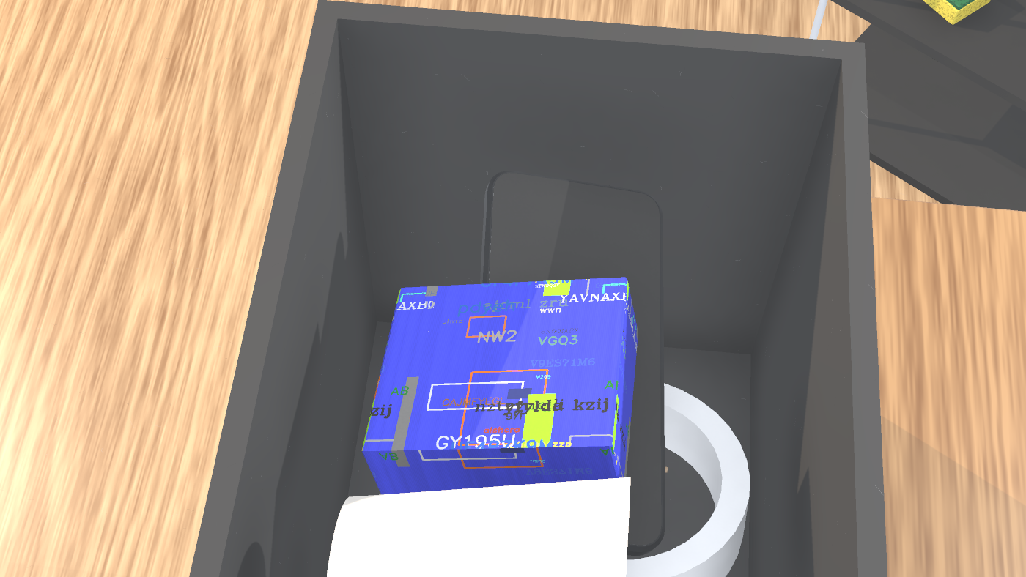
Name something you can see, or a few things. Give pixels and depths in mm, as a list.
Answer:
- box (504, 386): 493 mm

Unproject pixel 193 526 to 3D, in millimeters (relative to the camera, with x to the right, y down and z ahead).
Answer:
(-340, 254, 1555)

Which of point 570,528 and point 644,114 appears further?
point 644,114

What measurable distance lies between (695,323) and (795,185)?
0.117 metres

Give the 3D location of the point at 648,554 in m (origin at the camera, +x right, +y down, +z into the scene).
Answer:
(0.061, 0.119, 0.653)

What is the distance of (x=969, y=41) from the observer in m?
1.631

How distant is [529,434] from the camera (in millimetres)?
477

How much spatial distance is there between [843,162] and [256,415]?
21.7cm

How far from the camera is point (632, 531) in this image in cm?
50.4

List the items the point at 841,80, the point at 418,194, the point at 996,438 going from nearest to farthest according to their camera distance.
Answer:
the point at 841,80, the point at 418,194, the point at 996,438

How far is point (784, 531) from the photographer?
1.837 feet

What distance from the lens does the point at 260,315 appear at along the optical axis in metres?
0.464

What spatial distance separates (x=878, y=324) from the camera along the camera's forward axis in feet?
2.368

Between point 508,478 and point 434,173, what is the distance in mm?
166

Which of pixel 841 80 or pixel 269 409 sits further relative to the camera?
pixel 841 80

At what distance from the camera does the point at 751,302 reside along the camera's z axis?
26.32 inches

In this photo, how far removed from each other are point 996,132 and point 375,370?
1.337 metres

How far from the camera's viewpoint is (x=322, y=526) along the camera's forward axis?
599 millimetres
